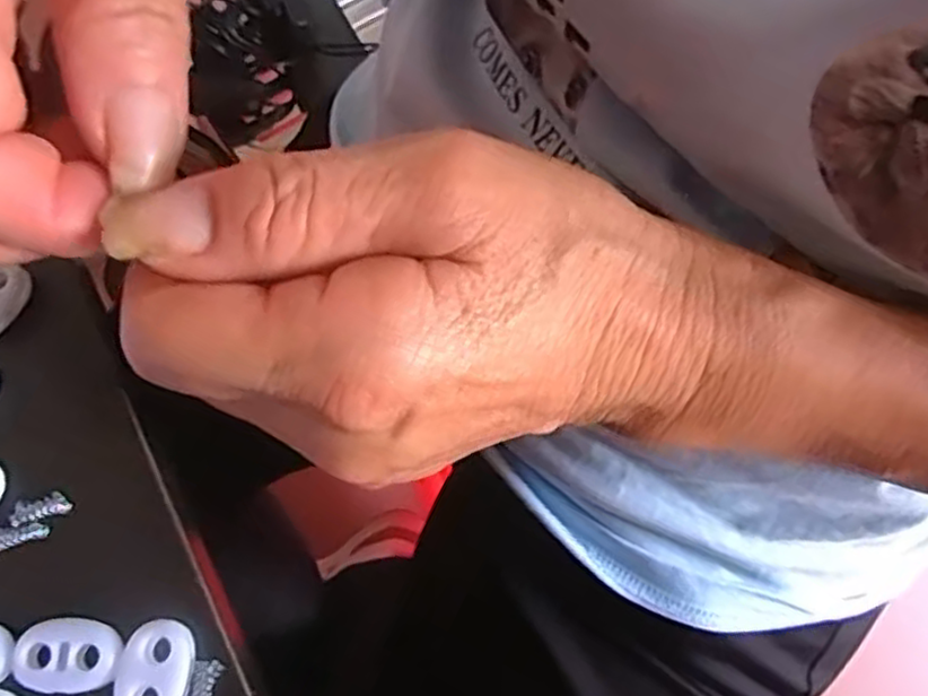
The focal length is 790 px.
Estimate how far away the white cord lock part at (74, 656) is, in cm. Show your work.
Opposite edges: (13, 654), (119, 654)
Real span ≈ 2.3 cm
Span in pixels = 119 - 13 = 106 px
Depth = focal length * real span / span in pixels = 790 * 2.3 / 106 = 17.1 cm
